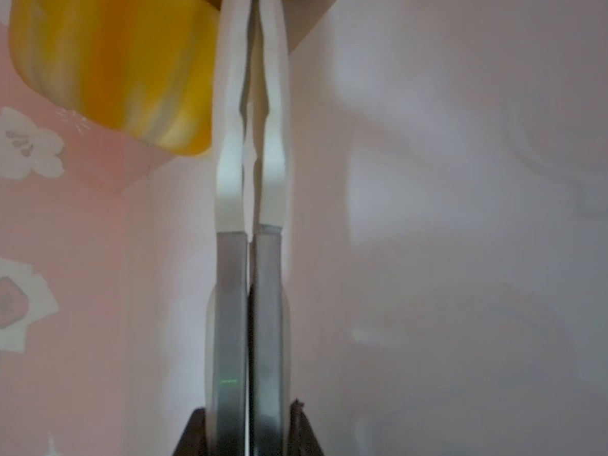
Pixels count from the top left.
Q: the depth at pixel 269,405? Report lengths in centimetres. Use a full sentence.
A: Seen from the camera, pixel 269,405 lies at a depth of 7.8 centimetres.
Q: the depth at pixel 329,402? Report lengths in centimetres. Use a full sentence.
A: Seen from the camera, pixel 329,402 lies at a depth of 13.3 centimetres.
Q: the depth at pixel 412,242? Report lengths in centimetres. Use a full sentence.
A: Seen from the camera, pixel 412,242 lies at a depth of 12.5 centimetres.
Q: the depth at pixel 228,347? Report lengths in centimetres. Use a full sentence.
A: Seen from the camera, pixel 228,347 lies at a depth of 7.9 centimetres.
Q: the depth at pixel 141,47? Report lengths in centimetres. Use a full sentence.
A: Seen from the camera, pixel 141,47 lies at a depth of 10.7 centimetres.
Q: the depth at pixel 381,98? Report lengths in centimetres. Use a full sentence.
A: Seen from the camera, pixel 381,98 lies at a depth of 13.2 centimetres.
